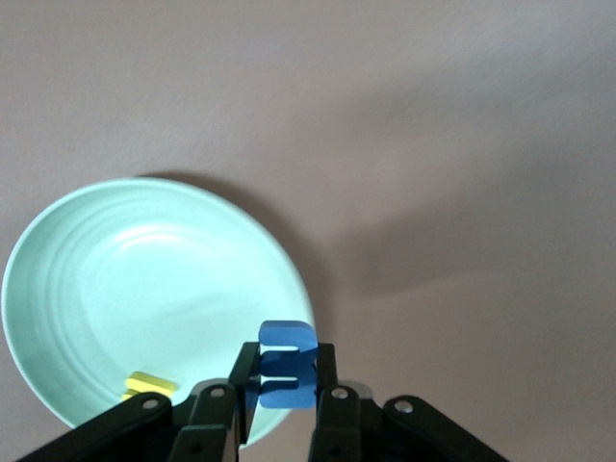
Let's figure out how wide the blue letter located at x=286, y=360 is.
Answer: Somewhere near 2.2 cm.
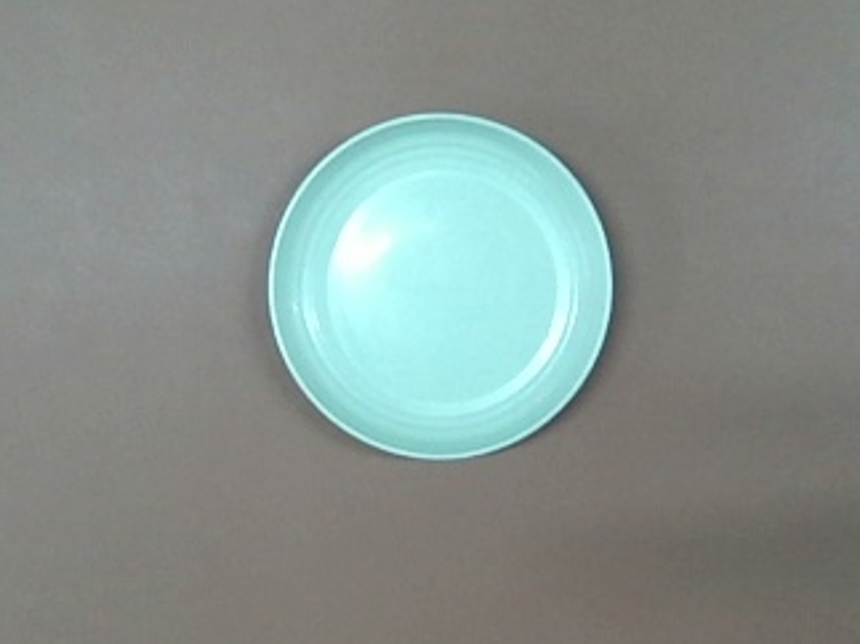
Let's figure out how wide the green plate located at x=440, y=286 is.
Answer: Somewhere near 20.2 cm.
